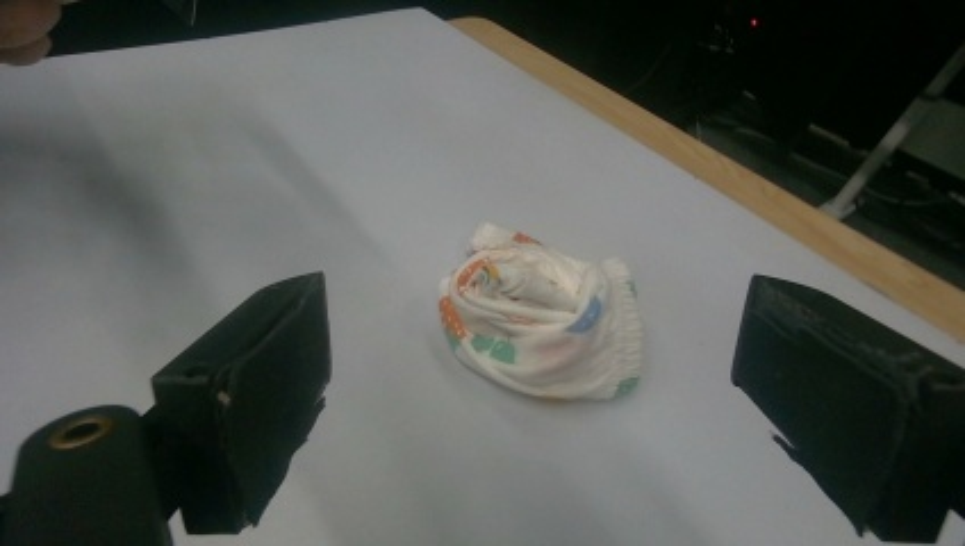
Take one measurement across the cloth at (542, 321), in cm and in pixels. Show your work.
Physical span ≈ 7.5 cm
Opposite edges: (522, 392), (562, 252)
Span in the image = sqrt((562 - 522)^2 + (392 - 252)^2) = 146 px
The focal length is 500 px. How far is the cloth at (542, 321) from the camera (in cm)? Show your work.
Distance from the camera = focal length * physical span / span in the image = 500 * 7.5 / 146 = 25.7 cm
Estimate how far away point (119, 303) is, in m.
0.254
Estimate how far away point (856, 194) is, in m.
1.511
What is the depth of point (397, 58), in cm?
49.5
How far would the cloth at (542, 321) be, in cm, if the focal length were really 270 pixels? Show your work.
Distance from the camera = focal length * physical span / span in the image = 270 * 7.5 / 146 = 13.9 cm
